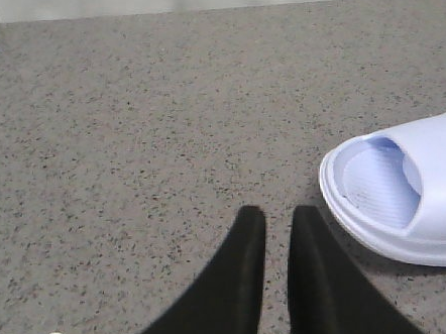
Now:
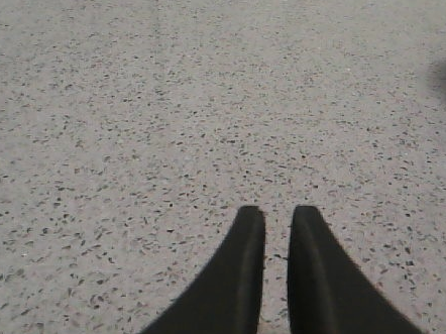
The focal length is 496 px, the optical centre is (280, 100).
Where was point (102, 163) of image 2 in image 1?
out of view
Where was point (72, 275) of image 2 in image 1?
out of view
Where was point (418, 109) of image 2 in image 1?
hidden
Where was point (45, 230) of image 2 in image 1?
out of view
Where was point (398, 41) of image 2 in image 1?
[274, 154]
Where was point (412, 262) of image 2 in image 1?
out of view
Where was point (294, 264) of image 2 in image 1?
on the gripper
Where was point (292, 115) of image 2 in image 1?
hidden
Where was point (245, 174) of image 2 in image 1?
out of view
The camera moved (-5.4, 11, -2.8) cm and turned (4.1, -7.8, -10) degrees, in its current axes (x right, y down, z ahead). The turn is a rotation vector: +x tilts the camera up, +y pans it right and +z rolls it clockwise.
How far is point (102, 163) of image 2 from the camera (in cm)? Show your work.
In image 1: out of view, so can't triangulate
Depth ≈ 22.5 cm
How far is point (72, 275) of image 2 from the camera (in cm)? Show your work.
In image 1: out of view, so can't triangulate
Depth ≈ 17.3 cm
